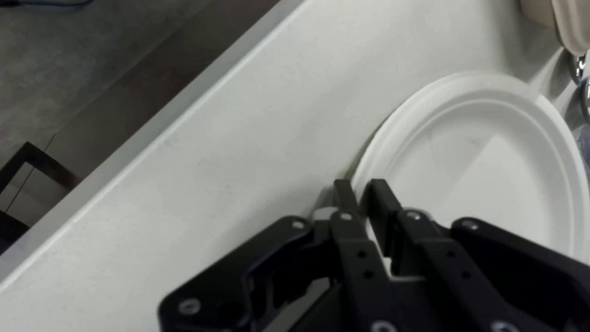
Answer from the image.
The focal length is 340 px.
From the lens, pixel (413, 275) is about 10.7 centimeters away.
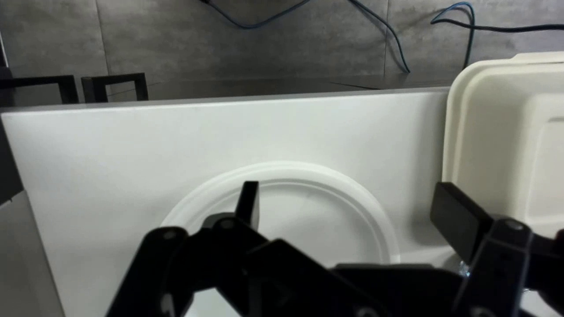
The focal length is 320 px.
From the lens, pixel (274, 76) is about 100.0 centimeters away.
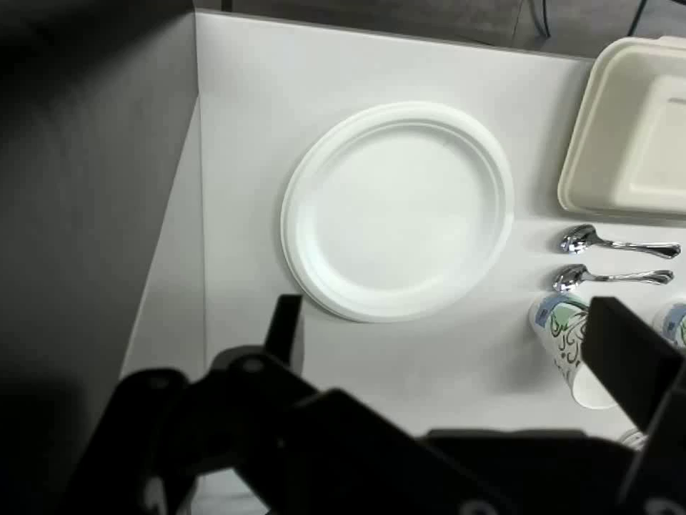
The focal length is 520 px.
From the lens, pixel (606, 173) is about 44.8 centimeters away.
